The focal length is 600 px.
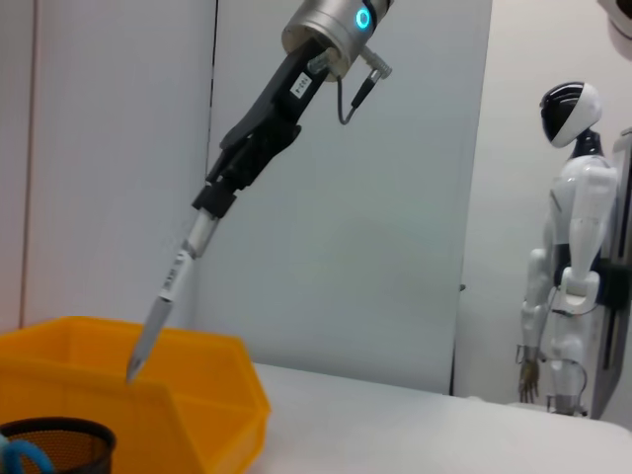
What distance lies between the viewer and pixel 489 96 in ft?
8.695

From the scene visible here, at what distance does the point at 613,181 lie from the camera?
1.879 metres

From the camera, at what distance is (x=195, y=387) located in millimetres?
566

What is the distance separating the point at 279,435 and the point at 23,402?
0.278 meters

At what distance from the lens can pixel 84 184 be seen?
62.5 centimetres

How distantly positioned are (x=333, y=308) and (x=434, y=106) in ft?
1.063

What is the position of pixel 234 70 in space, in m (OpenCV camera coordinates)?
(-0.112, -0.253, 0.905)

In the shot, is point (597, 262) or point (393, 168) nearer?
point (393, 168)

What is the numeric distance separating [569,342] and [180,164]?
146.7cm

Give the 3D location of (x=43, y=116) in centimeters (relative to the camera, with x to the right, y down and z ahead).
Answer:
(-24.2, -11.3, 55.4)

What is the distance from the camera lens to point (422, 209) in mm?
850

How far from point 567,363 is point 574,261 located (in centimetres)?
31.4

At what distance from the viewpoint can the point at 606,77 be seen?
2532 mm

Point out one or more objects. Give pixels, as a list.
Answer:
- pen (172, 287)

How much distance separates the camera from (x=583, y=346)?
1852 mm

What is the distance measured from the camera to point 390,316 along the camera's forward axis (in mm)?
873

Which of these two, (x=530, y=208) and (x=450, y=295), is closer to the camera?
(x=450, y=295)
